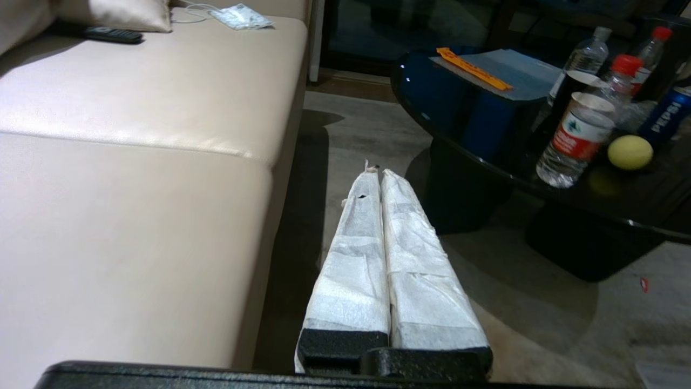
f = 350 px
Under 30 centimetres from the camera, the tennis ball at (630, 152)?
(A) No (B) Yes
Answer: A
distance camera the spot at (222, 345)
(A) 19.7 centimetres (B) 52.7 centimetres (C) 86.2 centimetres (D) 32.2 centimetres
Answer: D
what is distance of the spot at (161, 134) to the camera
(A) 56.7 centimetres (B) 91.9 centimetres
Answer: A
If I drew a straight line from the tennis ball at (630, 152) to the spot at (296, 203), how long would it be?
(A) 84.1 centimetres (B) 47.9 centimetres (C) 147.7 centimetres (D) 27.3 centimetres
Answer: A
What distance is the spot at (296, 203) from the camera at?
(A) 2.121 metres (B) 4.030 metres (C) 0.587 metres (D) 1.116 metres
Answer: D
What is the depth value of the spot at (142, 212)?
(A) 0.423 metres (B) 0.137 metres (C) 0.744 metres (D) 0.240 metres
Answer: A
